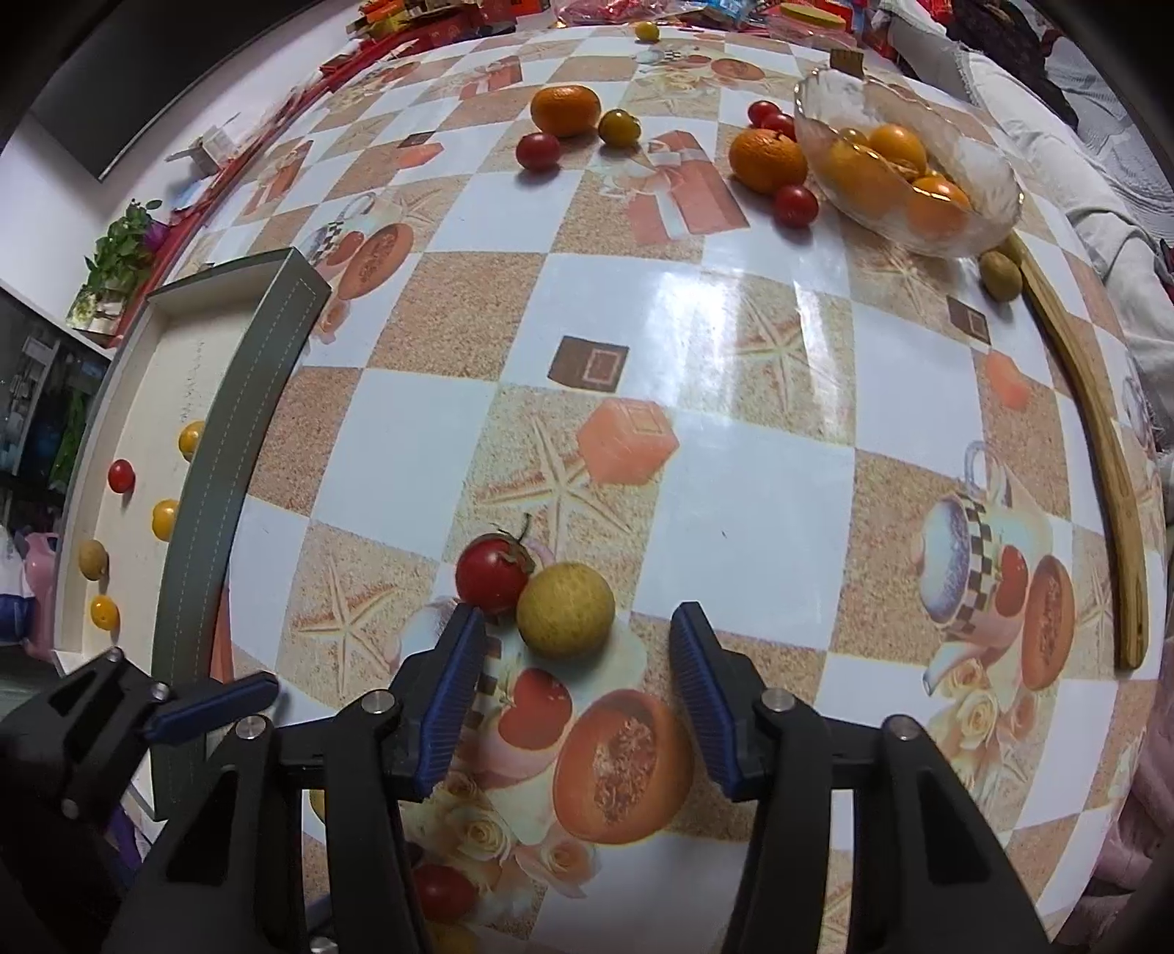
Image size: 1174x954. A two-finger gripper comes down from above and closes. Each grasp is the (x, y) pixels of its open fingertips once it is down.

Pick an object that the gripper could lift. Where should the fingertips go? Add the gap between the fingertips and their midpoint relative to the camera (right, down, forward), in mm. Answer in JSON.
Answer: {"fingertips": [[498, 172], [583, 151]], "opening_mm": 45, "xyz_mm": [-18, -175, 184]}

